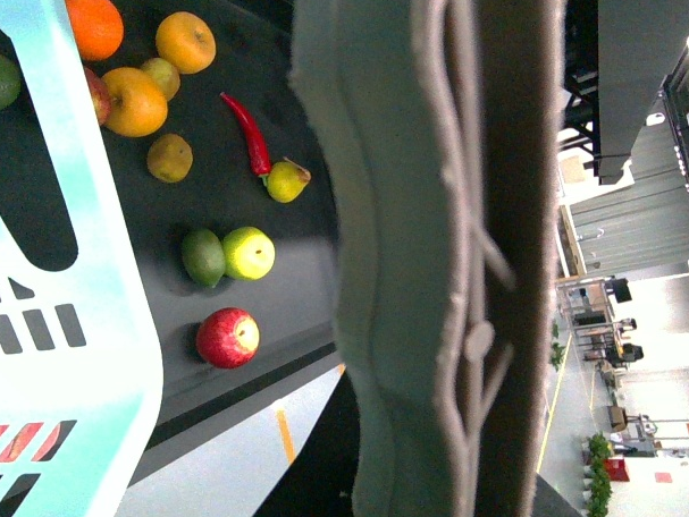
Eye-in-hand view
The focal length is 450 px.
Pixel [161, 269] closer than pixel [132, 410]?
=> no
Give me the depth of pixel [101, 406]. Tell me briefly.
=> 22.1 cm, roughly.
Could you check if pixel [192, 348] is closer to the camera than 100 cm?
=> yes
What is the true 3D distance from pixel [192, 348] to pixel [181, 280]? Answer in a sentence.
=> The distance is about 9.2 cm.
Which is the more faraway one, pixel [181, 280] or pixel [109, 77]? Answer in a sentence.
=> My answer is pixel [181, 280].
